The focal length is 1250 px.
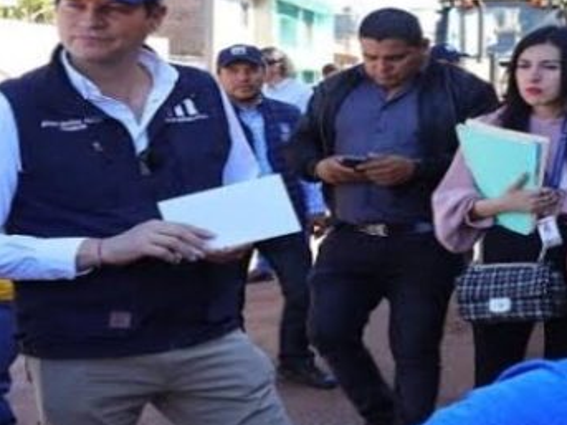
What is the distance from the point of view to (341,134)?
202 inches

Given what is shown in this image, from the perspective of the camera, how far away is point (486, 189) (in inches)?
165

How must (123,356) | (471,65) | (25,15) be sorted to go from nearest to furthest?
1. (123,356)
2. (471,65)
3. (25,15)

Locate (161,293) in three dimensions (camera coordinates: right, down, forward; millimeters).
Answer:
(-301, 199, 3076)

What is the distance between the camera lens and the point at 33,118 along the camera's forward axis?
3.07 m

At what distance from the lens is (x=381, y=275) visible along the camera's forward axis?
4.94 metres

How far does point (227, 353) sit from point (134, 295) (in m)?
0.31

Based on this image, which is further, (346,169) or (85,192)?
(346,169)

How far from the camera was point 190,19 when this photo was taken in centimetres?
4060

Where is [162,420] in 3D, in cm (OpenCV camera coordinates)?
(-57, 99, 597)

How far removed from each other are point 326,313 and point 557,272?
114 cm

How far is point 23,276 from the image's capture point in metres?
3.00

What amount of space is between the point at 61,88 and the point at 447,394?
372 cm

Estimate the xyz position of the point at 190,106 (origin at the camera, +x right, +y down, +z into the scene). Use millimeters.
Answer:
(-244, -279, 3279)

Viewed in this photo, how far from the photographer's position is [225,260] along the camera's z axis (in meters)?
3.15

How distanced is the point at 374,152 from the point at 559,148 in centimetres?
91

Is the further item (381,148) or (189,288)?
(381,148)

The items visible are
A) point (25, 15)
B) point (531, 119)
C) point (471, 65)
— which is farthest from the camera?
point (25, 15)

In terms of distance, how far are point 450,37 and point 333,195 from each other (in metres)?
15.3

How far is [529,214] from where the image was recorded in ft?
13.4

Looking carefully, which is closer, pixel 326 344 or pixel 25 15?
pixel 326 344

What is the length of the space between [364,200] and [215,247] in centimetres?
199

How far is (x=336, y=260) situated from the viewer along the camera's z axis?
16.4 ft
